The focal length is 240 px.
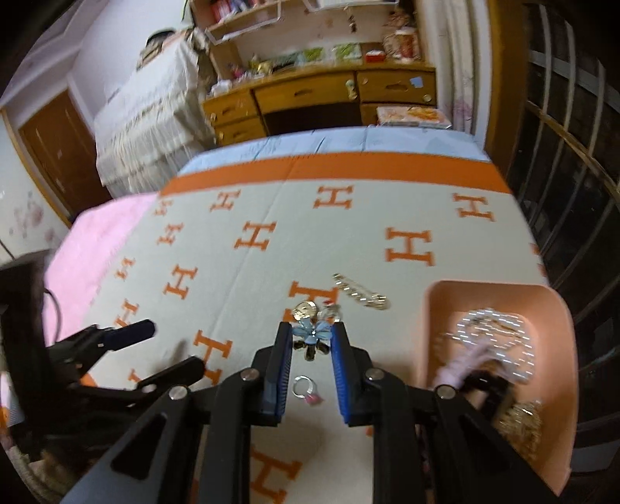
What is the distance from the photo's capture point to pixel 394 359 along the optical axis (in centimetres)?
16.1

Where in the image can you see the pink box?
[558, 306]

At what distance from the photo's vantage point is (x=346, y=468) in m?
0.12

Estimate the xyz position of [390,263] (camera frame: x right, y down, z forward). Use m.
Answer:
(0.073, -0.003, 0.211)

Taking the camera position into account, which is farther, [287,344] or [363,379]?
[287,344]

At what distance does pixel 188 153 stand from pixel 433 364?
4.944 ft

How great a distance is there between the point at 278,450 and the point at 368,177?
0.32 metres

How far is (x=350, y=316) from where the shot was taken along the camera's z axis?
0.19 meters

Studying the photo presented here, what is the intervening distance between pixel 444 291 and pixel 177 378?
186mm

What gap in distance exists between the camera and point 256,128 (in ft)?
3.50

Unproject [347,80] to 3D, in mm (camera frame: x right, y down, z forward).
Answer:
(152, -780, 760)

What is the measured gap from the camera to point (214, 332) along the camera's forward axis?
210 millimetres

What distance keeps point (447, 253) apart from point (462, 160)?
19.7 cm

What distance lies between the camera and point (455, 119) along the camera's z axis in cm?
73.0

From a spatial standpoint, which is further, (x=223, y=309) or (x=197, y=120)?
(x=197, y=120)

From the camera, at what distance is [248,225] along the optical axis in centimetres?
29.1

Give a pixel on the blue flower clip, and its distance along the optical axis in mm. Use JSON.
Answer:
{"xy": [312, 332], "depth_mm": 128}

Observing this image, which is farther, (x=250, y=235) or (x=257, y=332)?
(x=250, y=235)

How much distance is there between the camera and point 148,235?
35.7cm
